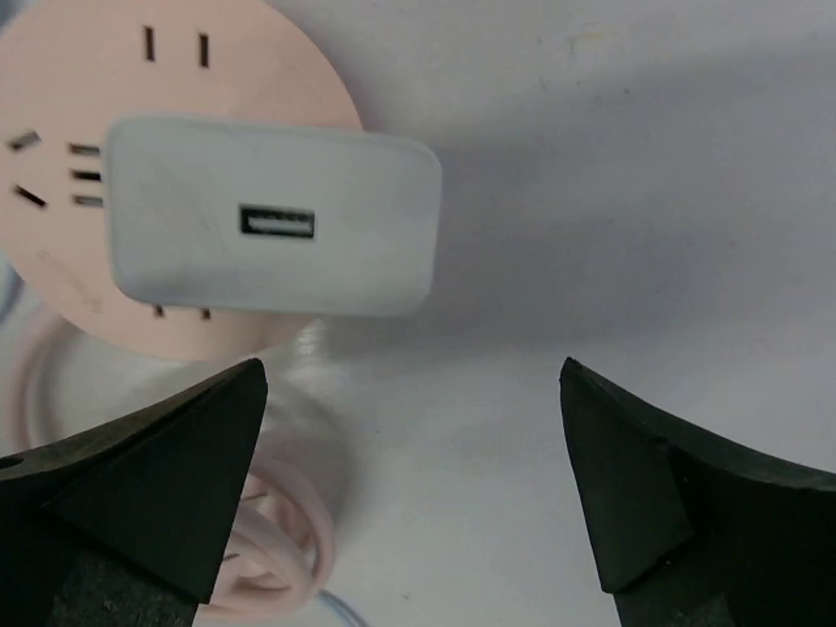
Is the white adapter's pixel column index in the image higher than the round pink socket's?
yes
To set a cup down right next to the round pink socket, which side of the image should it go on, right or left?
left
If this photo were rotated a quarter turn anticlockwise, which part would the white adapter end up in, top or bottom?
bottom
